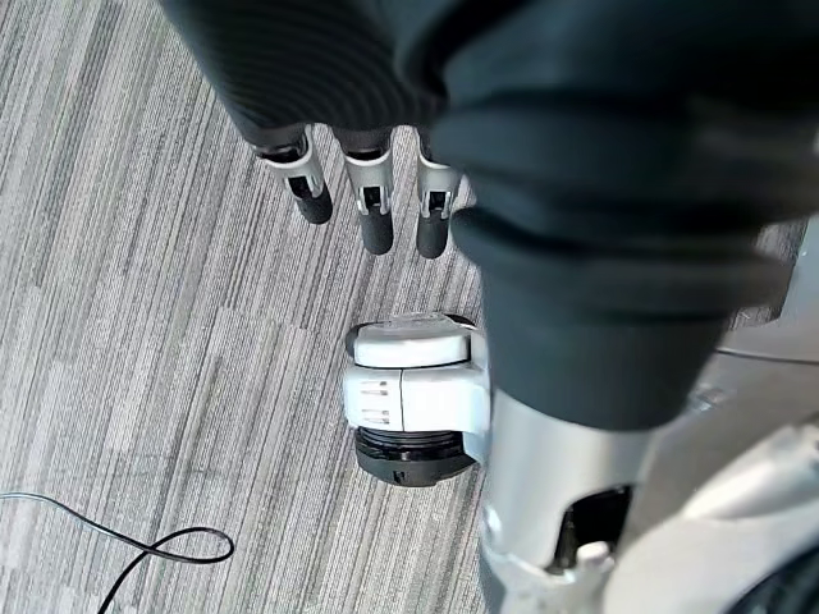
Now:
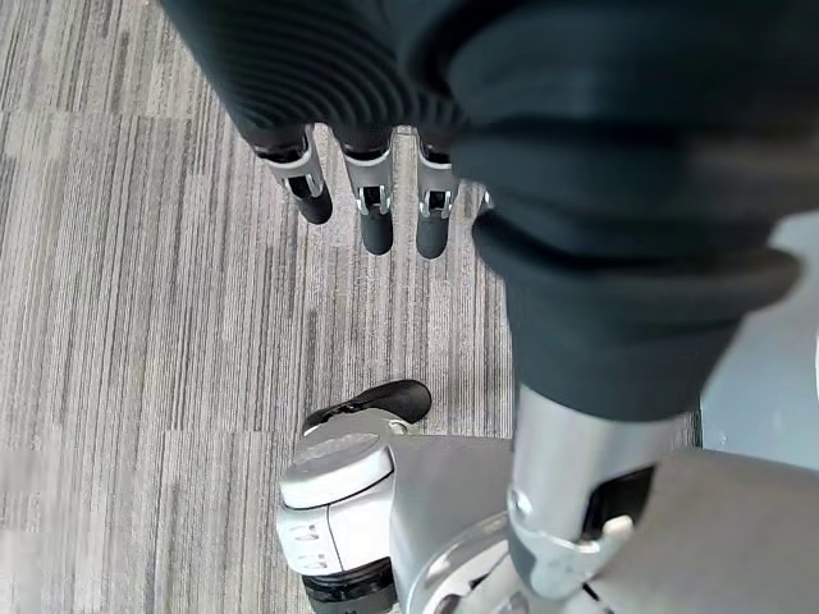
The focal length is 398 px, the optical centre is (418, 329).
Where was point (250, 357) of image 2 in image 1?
[309, 257]
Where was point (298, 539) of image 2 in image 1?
[365, 392]
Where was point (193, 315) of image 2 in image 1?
[266, 201]
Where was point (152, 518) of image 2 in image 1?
[192, 383]
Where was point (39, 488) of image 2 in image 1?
[93, 329]
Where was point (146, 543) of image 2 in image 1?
[181, 403]
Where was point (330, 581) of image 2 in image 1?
[384, 441]
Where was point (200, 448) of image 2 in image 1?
[247, 330]
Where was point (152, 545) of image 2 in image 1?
[187, 406]
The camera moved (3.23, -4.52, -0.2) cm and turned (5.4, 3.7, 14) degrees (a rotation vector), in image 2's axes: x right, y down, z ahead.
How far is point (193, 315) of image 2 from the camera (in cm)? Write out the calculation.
In image 1: (266, 201)
Lens distortion: small
Without the rotation = (266, 201) rotated by (-5.4, -3.7, -14) degrees = (217, 281)
Disparity in y = 281 - 315 = -34 px
Pixels from centre = 281 - 329 = -48 px
Depth = (focal length * move down - pixels from centre * move ahead) / disparity = (398 * (-4.52) - (-48) * (-0.2)) / (-34) = (-1798.96 - 9.6) / (-34) = -1808.56 / (-34) = 53.2 cm
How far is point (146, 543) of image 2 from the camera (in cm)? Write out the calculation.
In image 1: (181, 403)
Lens distortion: small
Without the rotation = (181, 403) rotated by (-5.4, -3.7, -14) degrees = (169, 509)
Disparity in y = 509 - 543 = -34 px
Pixels from centre = 509 - 329 = 180 px
Depth = (focal length * move down - pixels from centre * move ahead) / disparity = (398 * (-4.52) - 180 * (-0.2)) / (-34) = (-1798.96 - (-36)) / (-34) = -1762.96 / (-34) = 51.9 cm
